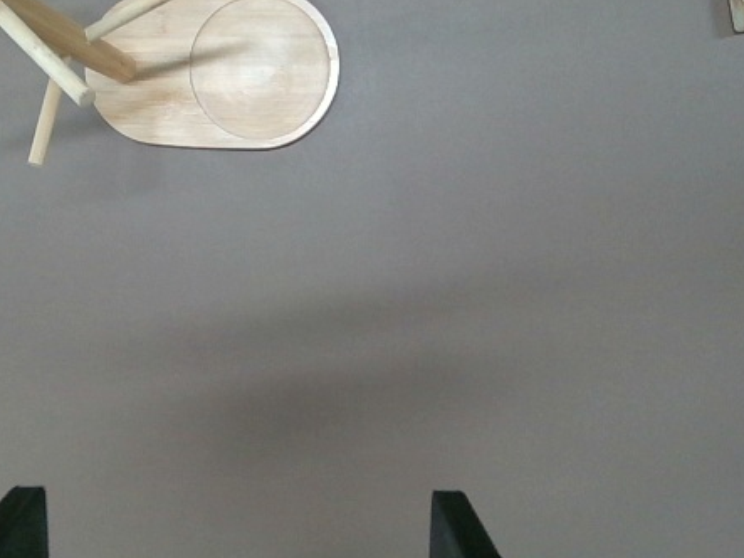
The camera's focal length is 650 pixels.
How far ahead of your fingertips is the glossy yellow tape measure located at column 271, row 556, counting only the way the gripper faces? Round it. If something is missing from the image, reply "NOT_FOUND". NOT_FOUND
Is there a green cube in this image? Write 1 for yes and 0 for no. 0
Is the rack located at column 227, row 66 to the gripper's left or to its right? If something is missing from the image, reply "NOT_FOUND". left
